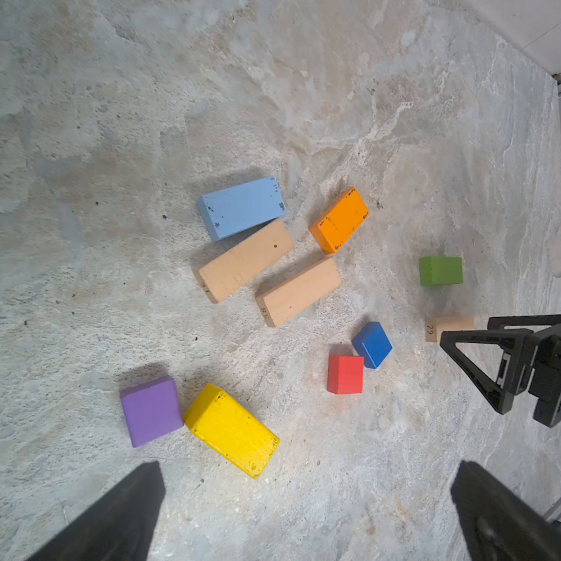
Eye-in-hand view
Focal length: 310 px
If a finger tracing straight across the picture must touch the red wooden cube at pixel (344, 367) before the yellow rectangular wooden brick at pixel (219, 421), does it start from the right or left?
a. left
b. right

b

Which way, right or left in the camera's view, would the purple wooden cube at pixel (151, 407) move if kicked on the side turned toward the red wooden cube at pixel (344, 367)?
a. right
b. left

b

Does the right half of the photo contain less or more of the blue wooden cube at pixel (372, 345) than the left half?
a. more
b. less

a

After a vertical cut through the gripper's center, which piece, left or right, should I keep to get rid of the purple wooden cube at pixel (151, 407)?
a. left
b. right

b

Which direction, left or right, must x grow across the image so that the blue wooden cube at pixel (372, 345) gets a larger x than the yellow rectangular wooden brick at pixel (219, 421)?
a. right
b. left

a

